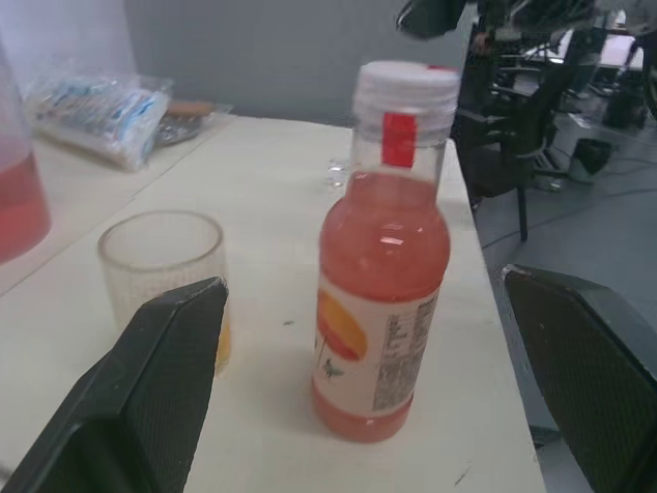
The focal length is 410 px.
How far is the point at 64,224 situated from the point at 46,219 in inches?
0.80

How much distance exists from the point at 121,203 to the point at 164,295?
1.369ft

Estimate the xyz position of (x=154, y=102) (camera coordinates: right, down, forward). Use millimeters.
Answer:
(-223, -186, 519)

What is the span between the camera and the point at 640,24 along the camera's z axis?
0.922ft

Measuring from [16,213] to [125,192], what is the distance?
13.2 centimetres

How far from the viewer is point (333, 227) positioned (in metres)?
0.187

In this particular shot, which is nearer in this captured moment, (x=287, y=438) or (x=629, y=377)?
(x=629, y=377)

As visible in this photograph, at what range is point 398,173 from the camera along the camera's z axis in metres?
0.165

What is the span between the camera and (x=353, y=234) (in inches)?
7.05

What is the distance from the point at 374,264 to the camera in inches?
6.89

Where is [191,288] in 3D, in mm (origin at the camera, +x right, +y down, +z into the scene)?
(-30, 9, 89)

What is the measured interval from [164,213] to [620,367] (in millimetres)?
245

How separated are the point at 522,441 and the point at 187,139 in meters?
0.578

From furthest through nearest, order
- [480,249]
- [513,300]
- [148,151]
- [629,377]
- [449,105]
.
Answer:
[148,151] > [480,249] > [449,105] > [513,300] > [629,377]

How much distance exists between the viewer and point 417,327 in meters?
0.193

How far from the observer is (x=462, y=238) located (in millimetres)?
424

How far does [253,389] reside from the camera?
25.8 centimetres

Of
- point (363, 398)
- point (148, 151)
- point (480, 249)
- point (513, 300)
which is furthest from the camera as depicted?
point (148, 151)

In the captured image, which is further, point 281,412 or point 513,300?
point 281,412

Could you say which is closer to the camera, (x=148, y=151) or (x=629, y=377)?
(x=629, y=377)

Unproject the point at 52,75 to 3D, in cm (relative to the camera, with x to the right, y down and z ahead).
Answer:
(-39.6, -24.6, 57.6)

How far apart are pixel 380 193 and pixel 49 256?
0.338 metres

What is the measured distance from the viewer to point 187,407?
0.240 feet
